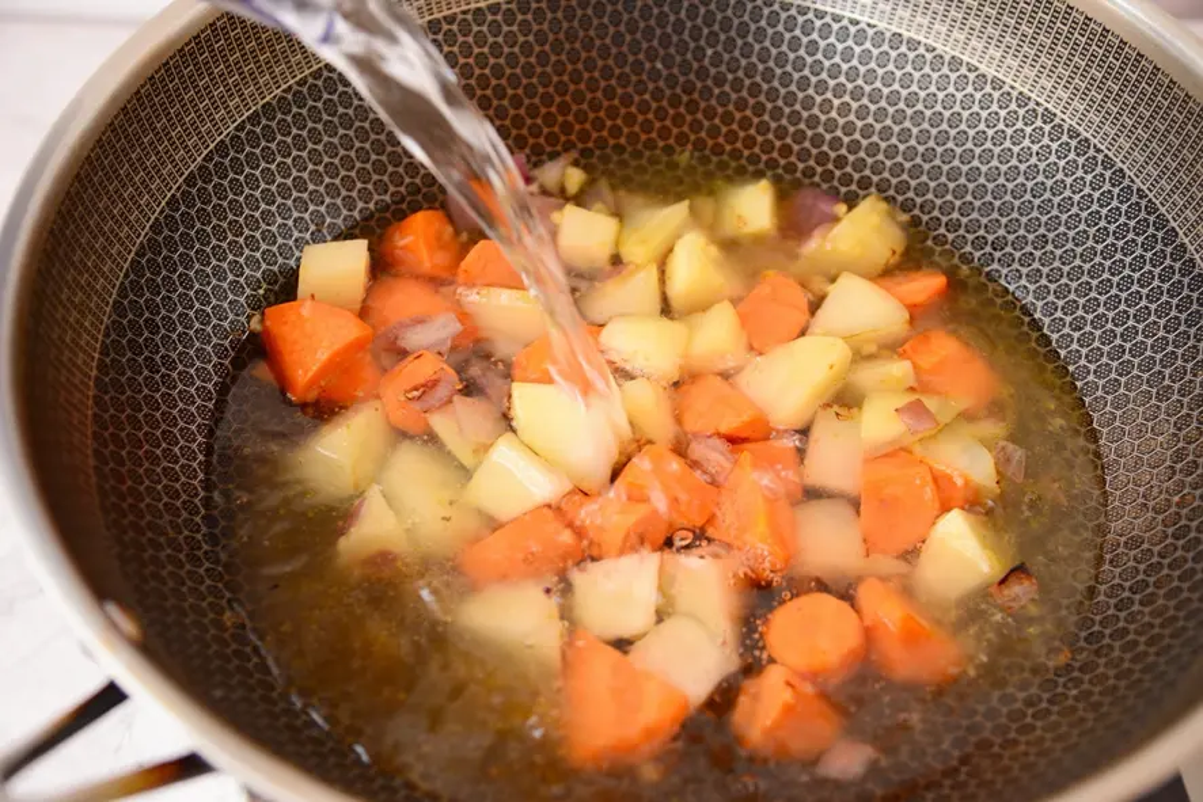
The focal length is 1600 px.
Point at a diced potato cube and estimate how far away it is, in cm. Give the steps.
Pixel: (796, 379)
Edges: (752, 402), (849, 350)
Apparent span = sqrt((849 - 752)^2 + (402 - 350)^2) = 110 px
True span: about 2.7 cm
Distance from the camera = focal length * true span / apparent span = 1600 * 2.7 / 110 = 39.3 cm
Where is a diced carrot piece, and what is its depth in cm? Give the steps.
Pixel: (614, 706)
Edges: (565, 647), (655, 753)
Apparent span = sqrt((655 - 565)^2 + (753 - 647)^2) = 139 px
True span: about 3.1 cm
Distance from the camera = focal length * true span / apparent span = 1600 * 3.1 / 139 = 35.7 cm
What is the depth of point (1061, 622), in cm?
37.4
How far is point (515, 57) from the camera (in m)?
0.437
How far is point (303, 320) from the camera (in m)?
0.403
